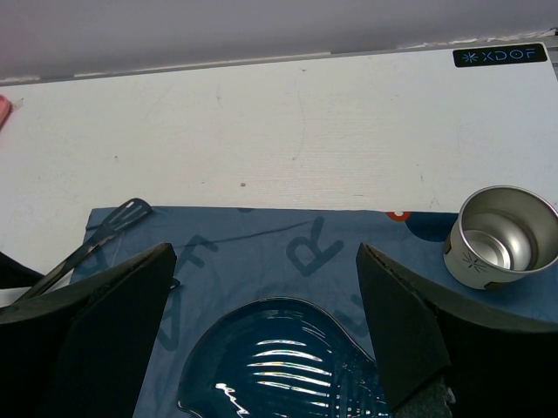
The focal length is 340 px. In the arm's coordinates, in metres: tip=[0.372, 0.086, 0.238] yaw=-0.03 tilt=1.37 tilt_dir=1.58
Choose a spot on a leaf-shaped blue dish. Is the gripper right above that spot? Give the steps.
Leaf-shaped blue dish: at (275, 359)
Where the gripper would land: (312, 327)
Error right in the picture ≈ -0.035 m
Error up in the picture ≈ -0.028 m
Picture right, in the arm's axes = (cos(yaw), sin(yaw)) = (cos(-0.03), sin(-0.03)) = (1.000, -0.030)
Picture up, in the arm's axes = (-sin(yaw), cos(yaw)) = (0.030, 1.000)
Move = error right · picture right + error up · picture up = -0.035 · (1.000, -0.030) + (-0.028) · (0.030, 1.000) = (-0.036, -0.027) m
Target = tip + move = (0.372, 0.086) + (-0.036, -0.027) = (0.336, 0.059) m
Length of the move = √((-0.036)² + (-0.027)²) = 0.045 m
Lined up (within 0.02 m)? 0.045 ≥ 0.02, so no
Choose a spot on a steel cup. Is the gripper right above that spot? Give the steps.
Steel cup: at (502, 239)
Where the gripper would land: (312, 327)
Error right in the picture ≈ 0.192 m
Error up in the picture ≈ 0.081 m
Picture right, in the arm's axes = (cos(yaw), sin(yaw)) = (cos(-0.03), sin(-0.03)) = (1.000, -0.030)
Picture up, in the arm's axes = (-sin(yaw), cos(yaw)) = (0.030, 1.000)
Move = error right · picture right + error up · picture up = 0.192 · (1.000, -0.030) + 0.081 · (0.030, 1.000) = (0.194, 0.075) m
Target = tip + move = (0.372, 0.086) + (0.194, 0.075) = (0.566, 0.161) m
Length of the move = √(0.194² + 0.075²) = 0.208 m
Lined up (within 0.02 m)? 0.208 ≥ 0.02, so no
